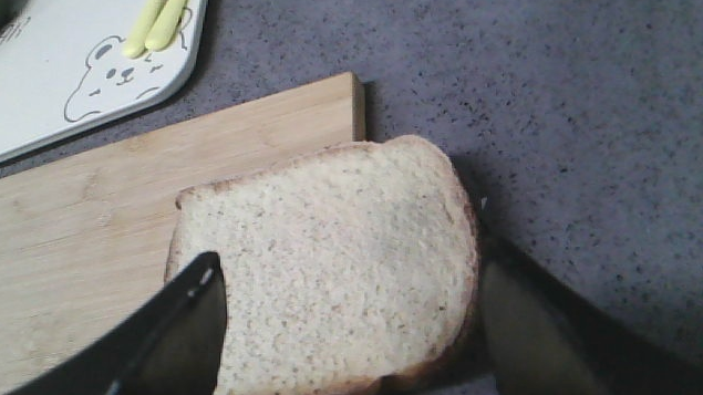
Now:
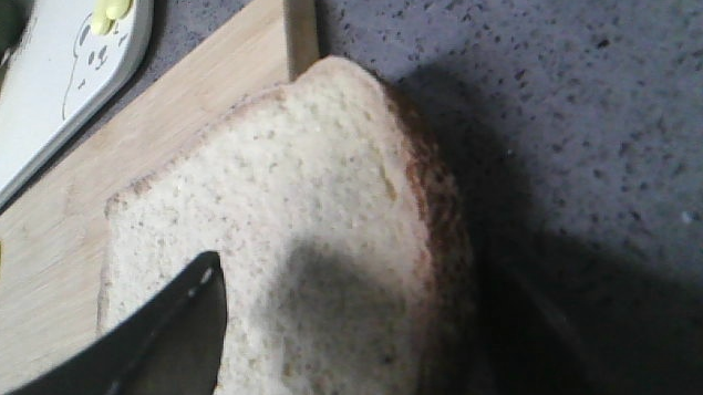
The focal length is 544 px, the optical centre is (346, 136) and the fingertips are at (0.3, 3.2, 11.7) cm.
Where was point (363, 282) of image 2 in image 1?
[428, 265]
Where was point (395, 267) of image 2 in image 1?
[452, 259]
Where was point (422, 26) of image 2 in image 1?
[448, 131]
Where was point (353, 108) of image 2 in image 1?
[426, 167]
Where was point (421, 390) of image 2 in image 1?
[465, 322]
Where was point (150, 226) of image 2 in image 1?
[231, 215]
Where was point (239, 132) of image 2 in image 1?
[329, 165]
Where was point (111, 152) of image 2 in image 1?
[151, 156]
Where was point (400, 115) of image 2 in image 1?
[459, 178]
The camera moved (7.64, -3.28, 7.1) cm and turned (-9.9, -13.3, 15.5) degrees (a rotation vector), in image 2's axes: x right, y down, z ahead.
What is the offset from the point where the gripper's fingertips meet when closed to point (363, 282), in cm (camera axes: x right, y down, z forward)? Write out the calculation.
Match in image 1: (428, 265)
Lens distortion: small
Corrected for the turn = (428, 265) rotated by (9.9, 13.3, -15.5) degrees = (581, 130)
Shift in x = 581 - 363 = 218 px
Pixels from centre = 581 - 346 = 235 px
Depth = (focal length * move right - pixels from centre * move ahead) / shift = (544 * 7.64 - 235 * 7.1) / 218 = (4156.16 - 1668.5) / 218 = 2487.66 / 218 = 11.4 cm
Right of the camera = (x - centre x) * depth / focal length = (363 - 346) * 11.4 / 544 = 0.4 cm
Down from the camera = (y - centre y) * depth / focal length = (282 - 136) * 11.4 / 544 = 3.1 cm
Offset = (right, down, depth) - fingertips = (0.4, 3.1, 11.4) - (0.3, 3.2, 11.7) = (0.1, -0.1, -0.3) cm
Would closing now pinch that exact spot? yes
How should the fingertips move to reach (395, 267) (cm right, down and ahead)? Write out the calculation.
Match in image 1: (452, 259)
Lens distortion: small
Corrected for the turn = (452, 259) rotated by (9.9, 13.3, -15.5) degrees = (606, 117)
Shift in x = 606 - 395 = 211 px
Pixels from centre = 606 - 346 = 260 px
Depth = (focal length * move right - pixels from centre * move ahead) / shift = (544 * 7.64 - 260 * 7.1) / 211 = (4156.16 - 1846) / 211 = 2310.16 / 211 = 10.9 cm
Right of the camera = (x - centre x) * depth / focal length = (395 - 346) * 10.9 / 544 = 1.0 cm
Down from the camera = (y - centre y) * depth / focal length = (267 - 136) * 10.9 / 544 = 2.6 cm
Offset = (right, down, depth) - fingertips = (1.0, 2.6, 10.9) - (0.3, 3.2, 11.7) = (0.7, -0.6, -0.8) cm
Would closing now pinch that exact spot? yes
